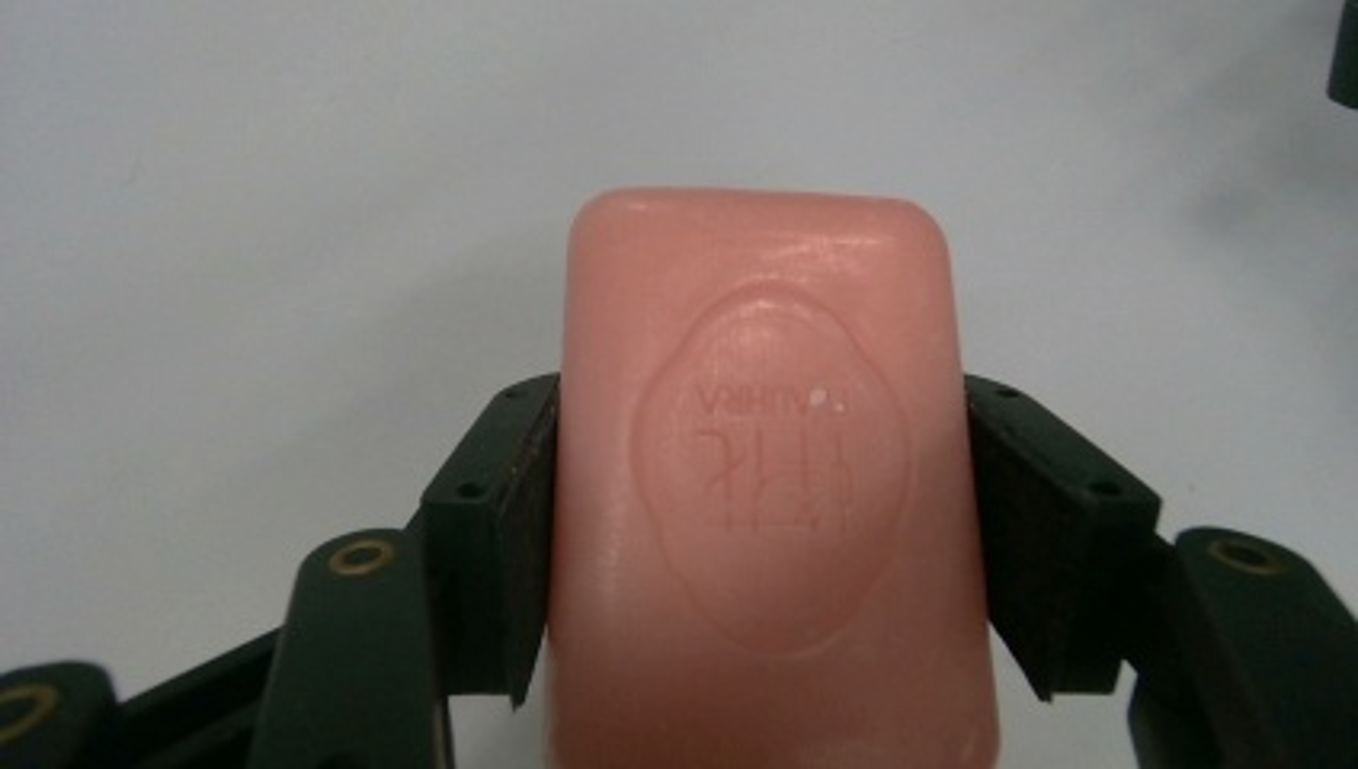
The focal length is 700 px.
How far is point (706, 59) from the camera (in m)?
0.188
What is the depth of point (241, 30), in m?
0.180
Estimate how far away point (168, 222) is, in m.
0.159
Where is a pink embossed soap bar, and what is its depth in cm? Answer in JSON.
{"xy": [767, 632], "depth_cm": 6.8}
